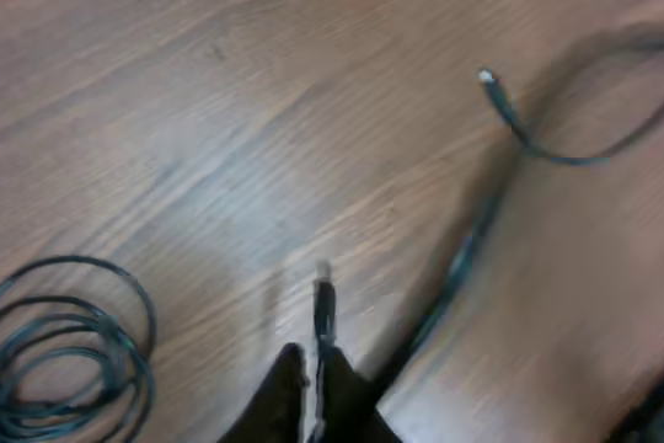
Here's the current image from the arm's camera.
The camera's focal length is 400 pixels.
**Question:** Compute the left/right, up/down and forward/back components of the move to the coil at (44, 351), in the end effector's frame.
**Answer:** 21.2 centimeters left, 15.5 centimeters down and 16.2 centimeters forward.

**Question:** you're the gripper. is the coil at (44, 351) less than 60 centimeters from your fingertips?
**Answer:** Yes.

